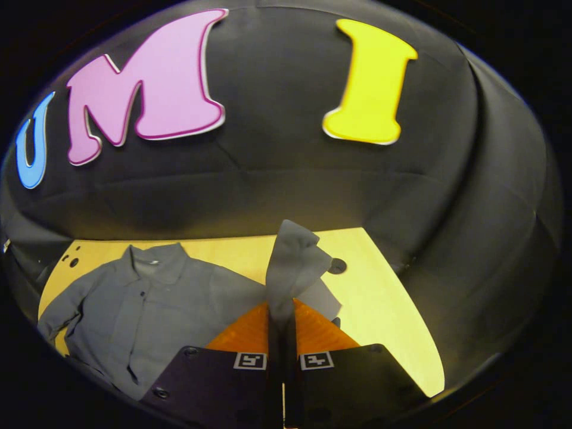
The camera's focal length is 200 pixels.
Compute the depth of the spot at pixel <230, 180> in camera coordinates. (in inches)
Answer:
12.5 inches
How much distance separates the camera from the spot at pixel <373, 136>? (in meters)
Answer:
0.281 meters
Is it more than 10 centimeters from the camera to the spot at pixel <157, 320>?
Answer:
yes
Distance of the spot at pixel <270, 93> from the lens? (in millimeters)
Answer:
206 millimeters
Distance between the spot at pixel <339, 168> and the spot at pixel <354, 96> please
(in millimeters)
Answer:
152 millimeters
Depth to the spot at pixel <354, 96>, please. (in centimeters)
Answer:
22.1 centimeters
